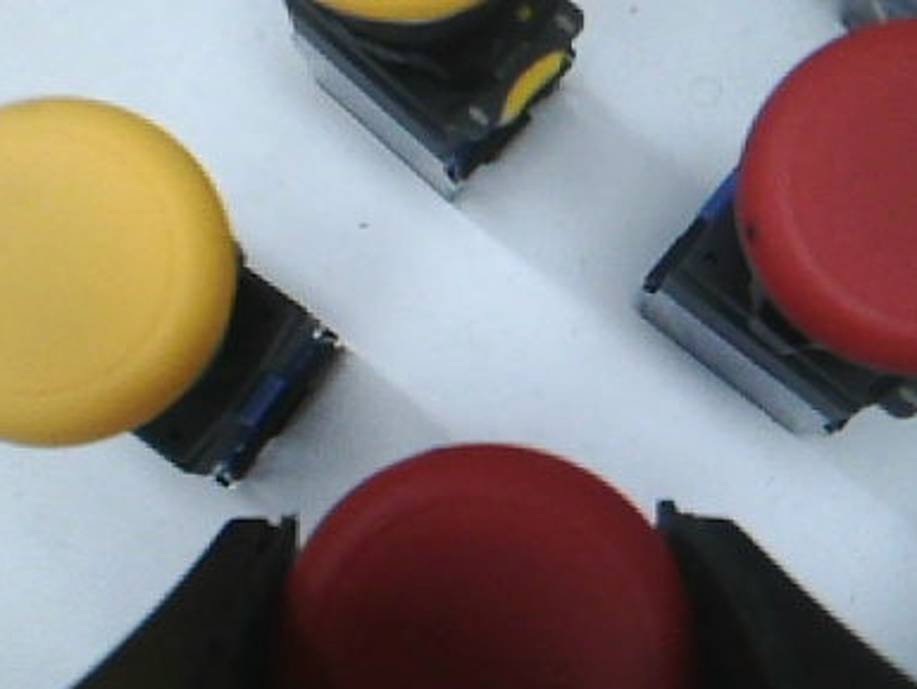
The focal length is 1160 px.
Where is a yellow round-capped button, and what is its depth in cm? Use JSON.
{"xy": [58, 249], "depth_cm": 12.4}
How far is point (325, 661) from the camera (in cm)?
10.1
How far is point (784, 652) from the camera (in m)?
0.091
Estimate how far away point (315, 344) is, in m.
0.176
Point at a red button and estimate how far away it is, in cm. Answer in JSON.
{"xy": [482, 678], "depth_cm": 10.0}
